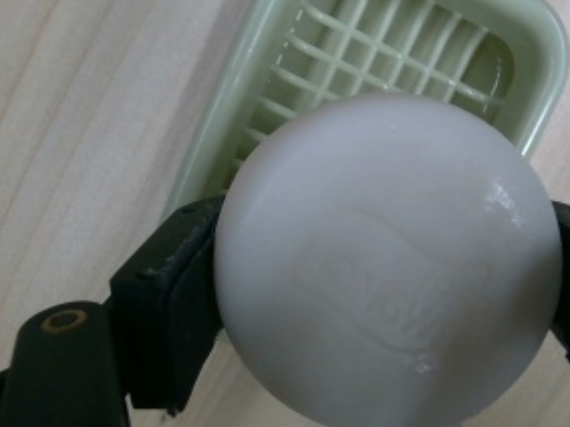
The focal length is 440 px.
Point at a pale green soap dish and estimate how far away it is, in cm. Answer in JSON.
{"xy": [506, 27], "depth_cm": 12.4}
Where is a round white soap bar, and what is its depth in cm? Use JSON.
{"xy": [387, 262], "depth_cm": 7.3}
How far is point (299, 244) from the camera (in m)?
0.073
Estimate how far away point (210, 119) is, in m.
0.117
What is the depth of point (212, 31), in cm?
14.0
